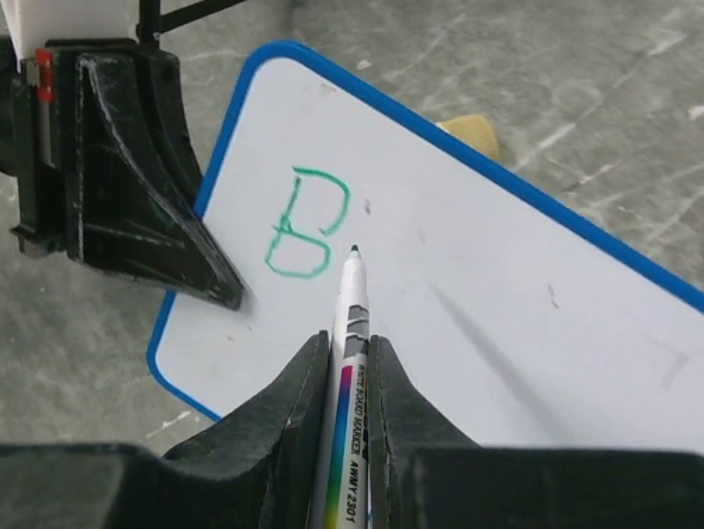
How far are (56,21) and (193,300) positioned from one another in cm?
13.5

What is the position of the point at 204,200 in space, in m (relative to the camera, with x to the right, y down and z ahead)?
(-0.067, -0.029, 0.255)

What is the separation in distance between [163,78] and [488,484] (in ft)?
0.868

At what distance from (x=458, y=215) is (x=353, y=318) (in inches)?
3.45

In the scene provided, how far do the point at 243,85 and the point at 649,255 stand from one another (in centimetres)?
28.8

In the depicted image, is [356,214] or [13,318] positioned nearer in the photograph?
[356,214]

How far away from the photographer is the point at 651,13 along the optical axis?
0.418 metres

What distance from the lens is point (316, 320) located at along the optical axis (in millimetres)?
263

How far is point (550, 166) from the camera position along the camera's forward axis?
397mm

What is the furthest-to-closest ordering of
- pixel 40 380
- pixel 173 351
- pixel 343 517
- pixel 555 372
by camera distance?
pixel 40 380
pixel 173 351
pixel 555 372
pixel 343 517

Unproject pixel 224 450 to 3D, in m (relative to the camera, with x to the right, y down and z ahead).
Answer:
(-0.017, 0.025, 0.075)

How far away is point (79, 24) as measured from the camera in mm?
240

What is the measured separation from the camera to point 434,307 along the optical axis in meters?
0.238

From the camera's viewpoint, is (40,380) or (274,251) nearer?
(274,251)

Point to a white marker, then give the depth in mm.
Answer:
(346, 426), 109 mm

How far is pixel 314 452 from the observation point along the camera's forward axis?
0.329 ft

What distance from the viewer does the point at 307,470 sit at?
0.301ft

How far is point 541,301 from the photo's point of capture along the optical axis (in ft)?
0.722
